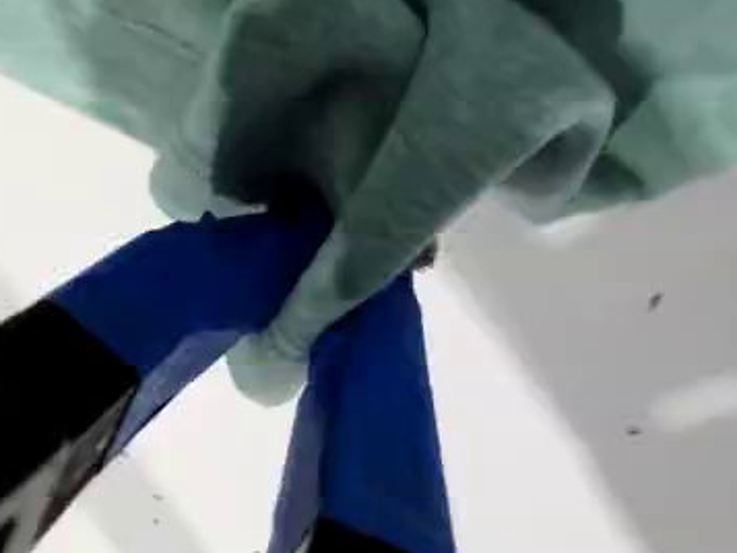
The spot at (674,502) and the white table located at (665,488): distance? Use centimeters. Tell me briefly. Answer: Around 0.4 centimeters.
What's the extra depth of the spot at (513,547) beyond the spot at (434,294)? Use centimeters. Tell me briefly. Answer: Approximately 2.7 centimeters.
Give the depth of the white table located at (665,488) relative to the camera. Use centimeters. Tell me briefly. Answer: Maybe 18.2 centimeters.
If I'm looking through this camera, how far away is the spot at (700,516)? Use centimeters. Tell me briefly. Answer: 18.2 centimeters or so.
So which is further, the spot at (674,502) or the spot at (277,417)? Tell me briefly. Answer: It's the spot at (277,417).
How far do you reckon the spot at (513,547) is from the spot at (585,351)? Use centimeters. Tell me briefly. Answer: About 5.5 centimeters.
